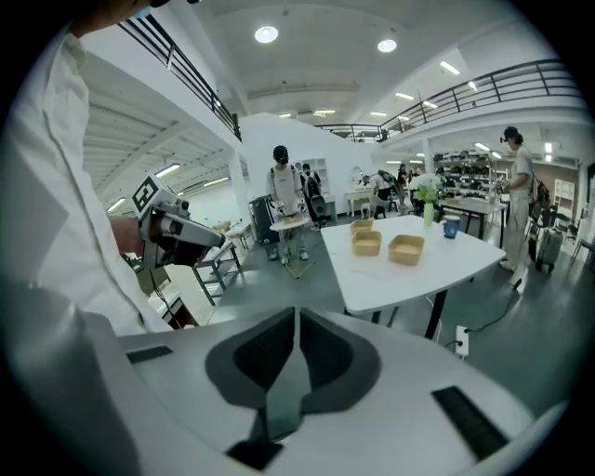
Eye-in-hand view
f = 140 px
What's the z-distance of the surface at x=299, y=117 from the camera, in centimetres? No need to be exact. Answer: 406 centimetres
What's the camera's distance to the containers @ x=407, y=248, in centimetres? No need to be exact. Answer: 46 centimetres
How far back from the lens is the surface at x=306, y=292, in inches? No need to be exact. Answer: 58 inches
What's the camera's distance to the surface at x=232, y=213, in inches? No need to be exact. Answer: 193 inches
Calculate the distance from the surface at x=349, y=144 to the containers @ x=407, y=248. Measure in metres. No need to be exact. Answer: 4.69 metres
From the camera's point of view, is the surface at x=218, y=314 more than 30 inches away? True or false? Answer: true
